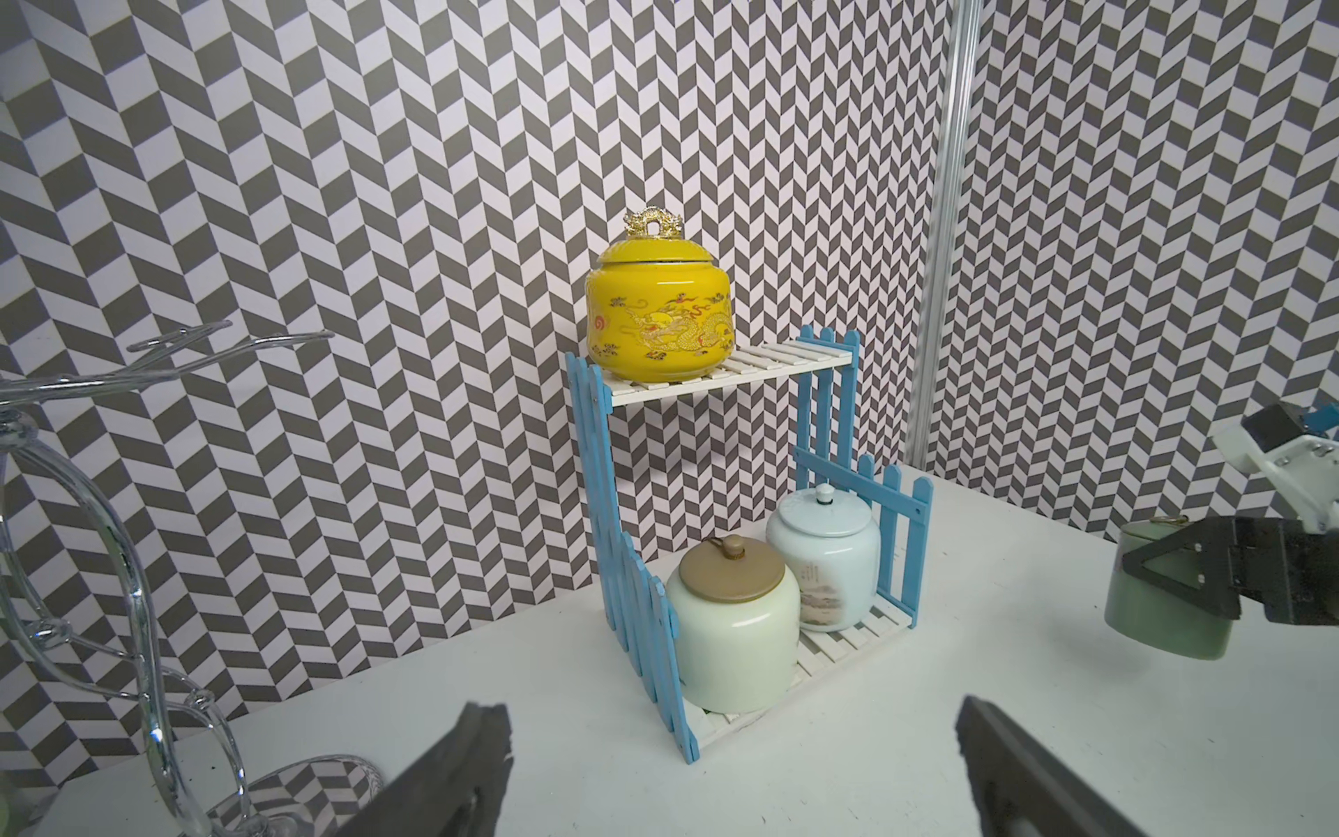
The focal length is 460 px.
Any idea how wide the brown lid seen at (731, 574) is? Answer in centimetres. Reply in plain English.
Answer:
The real width of the brown lid seen at (731, 574) is roughly 5.9 cm.
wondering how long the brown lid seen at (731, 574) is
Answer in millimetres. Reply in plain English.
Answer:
The overall length of the brown lid seen at (731, 574) works out to 96 mm.
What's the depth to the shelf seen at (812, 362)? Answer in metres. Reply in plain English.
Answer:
The shelf seen at (812, 362) sits 0.490 m from the camera.
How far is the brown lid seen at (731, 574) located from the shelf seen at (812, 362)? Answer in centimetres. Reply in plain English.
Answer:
Between the brown lid seen at (731, 574) and the shelf seen at (812, 362), the distance is 22.1 cm.
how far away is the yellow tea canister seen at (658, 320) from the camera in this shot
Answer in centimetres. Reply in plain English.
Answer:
The yellow tea canister seen at (658, 320) is at a depth of 37.3 cm.
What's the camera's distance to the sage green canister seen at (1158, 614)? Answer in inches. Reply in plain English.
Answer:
From the viewpoint of this photo, the sage green canister seen at (1158, 614) is 15.1 in away.
